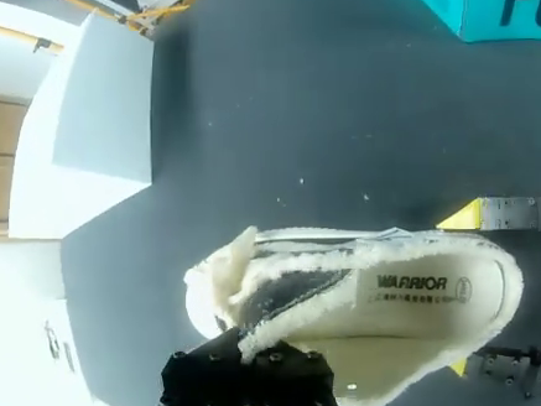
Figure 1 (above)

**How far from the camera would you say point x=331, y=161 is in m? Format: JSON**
{"estimate_m": 0.218}

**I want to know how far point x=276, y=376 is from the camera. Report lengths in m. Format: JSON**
{"estimate_m": 0.068}

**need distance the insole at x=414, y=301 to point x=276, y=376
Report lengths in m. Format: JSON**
{"estimate_m": 0.126}

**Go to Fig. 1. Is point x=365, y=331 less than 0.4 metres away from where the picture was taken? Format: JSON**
{"estimate": true}

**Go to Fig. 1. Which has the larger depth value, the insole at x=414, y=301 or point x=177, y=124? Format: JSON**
{"estimate": "point x=177, y=124"}

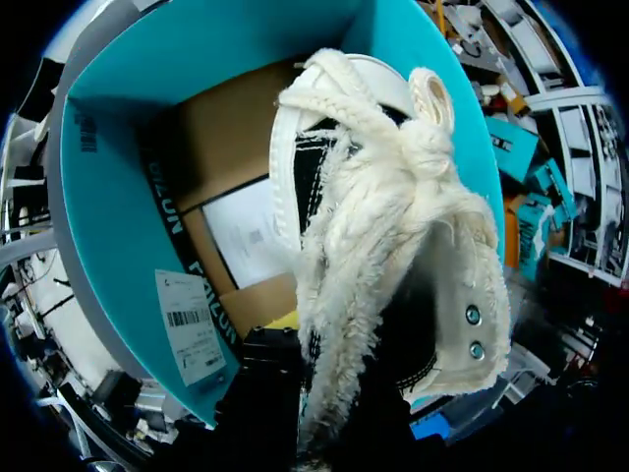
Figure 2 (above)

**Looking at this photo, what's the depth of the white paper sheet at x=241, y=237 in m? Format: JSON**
{"estimate_m": 0.228}

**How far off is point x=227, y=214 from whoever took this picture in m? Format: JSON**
{"estimate_m": 0.222}

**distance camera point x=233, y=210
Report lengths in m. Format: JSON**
{"estimate_m": 0.222}

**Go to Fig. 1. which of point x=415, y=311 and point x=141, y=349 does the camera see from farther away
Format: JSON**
{"estimate": "point x=141, y=349"}

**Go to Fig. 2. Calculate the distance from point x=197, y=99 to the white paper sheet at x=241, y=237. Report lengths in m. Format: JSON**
{"estimate_m": 0.184}

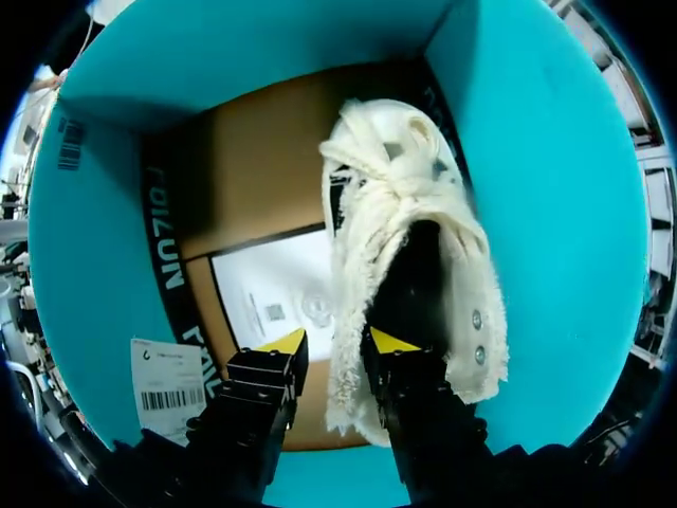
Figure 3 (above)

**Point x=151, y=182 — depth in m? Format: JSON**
{"estimate_m": 0.142}

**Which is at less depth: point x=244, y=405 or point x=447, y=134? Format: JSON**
{"estimate": "point x=244, y=405"}

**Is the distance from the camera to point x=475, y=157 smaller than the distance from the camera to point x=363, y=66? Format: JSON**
{"estimate": true}

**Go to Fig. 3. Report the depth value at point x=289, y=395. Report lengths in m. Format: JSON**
{"estimate_m": 0.075}

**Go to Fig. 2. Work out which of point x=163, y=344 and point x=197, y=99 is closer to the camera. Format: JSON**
{"estimate": "point x=163, y=344"}

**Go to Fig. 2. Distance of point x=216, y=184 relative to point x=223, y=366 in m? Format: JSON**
{"estimate_m": 0.214}

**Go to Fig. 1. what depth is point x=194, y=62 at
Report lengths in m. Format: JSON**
{"estimate_m": 0.315}

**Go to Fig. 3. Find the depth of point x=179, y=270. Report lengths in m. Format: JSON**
{"estimate_m": 0.167}

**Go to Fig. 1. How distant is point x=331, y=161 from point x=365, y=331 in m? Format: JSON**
{"estimate_m": 0.137}

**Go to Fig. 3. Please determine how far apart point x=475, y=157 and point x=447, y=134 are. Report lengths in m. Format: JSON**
{"estimate_m": 0.031}

